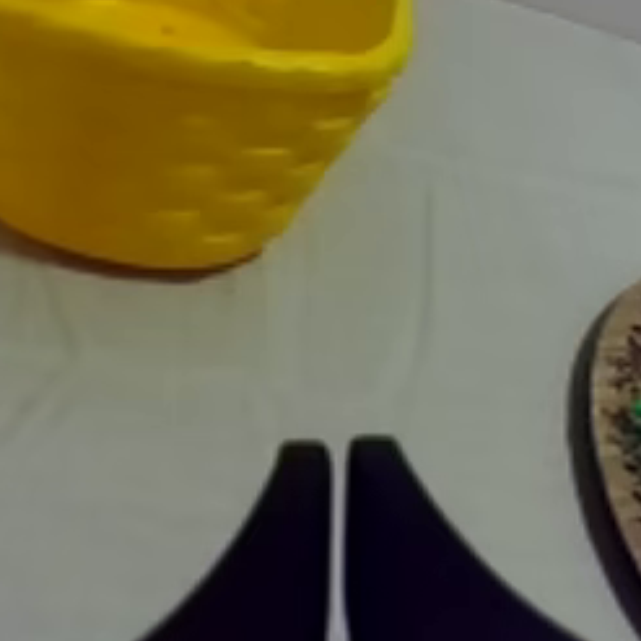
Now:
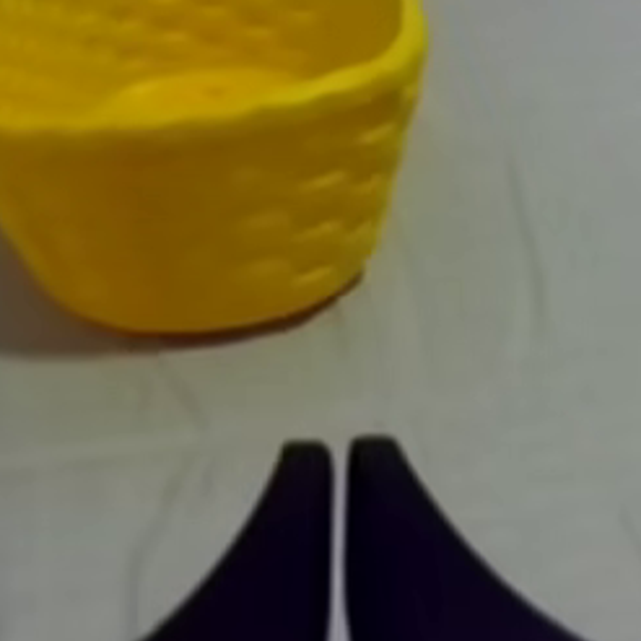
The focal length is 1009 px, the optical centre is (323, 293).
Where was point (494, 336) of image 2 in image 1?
[371, 351]
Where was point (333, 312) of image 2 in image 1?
[225, 279]
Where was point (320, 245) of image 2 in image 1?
[238, 211]
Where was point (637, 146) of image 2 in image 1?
[549, 217]
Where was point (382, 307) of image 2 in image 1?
[272, 290]
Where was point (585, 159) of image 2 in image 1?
[498, 213]
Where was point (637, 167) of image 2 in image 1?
[544, 236]
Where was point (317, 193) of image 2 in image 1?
[257, 161]
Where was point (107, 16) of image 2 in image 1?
out of view
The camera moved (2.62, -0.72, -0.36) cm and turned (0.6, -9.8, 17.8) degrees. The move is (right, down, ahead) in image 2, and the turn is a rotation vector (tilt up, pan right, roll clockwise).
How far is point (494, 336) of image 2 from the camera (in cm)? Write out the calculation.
Match in image 1: (371, 351)
Lens distortion: small
Corrected for the turn = (371, 351) rotated by (-0.6, 9.8, -17.8) degrees = (562, 318)
Shift in x = 562 - 494 = 68 px
Pixels from centre = 562 - 323 = 239 px
Depth = (focal length * move right - pixels from centre * move ahead) / shift = (1009 * 2.62 - 239 * (-0.36)) / 68 = (2643.58 - (-86.04)) / 68 = 2729.62 / 68 = 40.1 cm
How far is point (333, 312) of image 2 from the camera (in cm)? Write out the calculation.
Match in image 1: (225, 279)
Lens distortion: small
Corrected for the turn = (225, 279) rotated by (-0.6, 9.8, -17.8) degrees = (397, 293)
Shift in x = 397 - 333 = 64 px
Pixels from centre = 397 - 323 = 74 px
Depth = (focal length * move right - pixels from centre * move ahead) / shift = (1009 * 2.62 - 74 * (-0.36)) / 64 = (2643.58 - (-26.64)) / 64 = 2670.22 / 64 = 41.7 cm
